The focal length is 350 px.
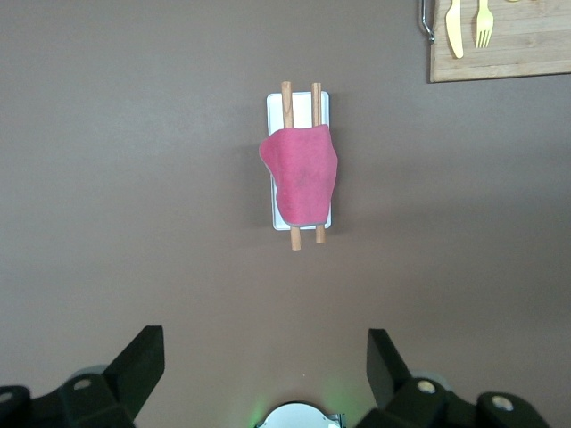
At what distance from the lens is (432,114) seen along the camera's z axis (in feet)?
1.975

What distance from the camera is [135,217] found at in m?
0.640

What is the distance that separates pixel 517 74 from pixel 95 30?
711 mm

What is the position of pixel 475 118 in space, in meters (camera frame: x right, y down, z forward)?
(0.330, -0.175, 0.603)

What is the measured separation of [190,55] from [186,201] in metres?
0.252

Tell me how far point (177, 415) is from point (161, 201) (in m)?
0.460

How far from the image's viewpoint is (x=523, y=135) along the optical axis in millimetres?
609

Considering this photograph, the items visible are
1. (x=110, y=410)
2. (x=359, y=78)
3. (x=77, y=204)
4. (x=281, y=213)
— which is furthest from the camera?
(x=77, y=204)

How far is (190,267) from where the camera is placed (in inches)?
26.03

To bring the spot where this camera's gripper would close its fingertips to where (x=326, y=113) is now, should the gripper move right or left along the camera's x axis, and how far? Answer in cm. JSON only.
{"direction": "right", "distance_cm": 7.5}

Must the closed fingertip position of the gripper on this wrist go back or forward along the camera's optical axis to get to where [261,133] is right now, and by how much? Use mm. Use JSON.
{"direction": "forward", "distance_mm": 445}

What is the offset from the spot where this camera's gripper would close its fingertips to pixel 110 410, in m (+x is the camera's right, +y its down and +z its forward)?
(-0.035, -0.013, -0.077)

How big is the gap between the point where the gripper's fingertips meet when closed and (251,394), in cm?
64.0

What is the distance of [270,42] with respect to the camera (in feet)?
1.893

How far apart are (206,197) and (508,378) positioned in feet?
2.350

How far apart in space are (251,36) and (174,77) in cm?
14.8

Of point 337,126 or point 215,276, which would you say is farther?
point 215,276

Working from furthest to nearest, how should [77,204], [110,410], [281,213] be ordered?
[77,204]
[281,213]
[110,410]

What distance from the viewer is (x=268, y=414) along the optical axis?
0.731 meters

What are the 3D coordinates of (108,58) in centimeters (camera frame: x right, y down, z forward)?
(-30.5, -27.1, 58.1)

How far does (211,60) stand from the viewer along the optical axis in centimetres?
58.3

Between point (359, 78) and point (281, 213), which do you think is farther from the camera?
point (359, 78)

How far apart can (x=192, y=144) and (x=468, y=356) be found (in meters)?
0.686

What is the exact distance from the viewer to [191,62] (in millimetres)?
583

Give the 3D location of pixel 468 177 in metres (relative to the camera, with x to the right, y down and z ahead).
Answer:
(0.328, -0.073, 0.626)

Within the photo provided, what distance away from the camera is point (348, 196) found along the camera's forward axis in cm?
63.3
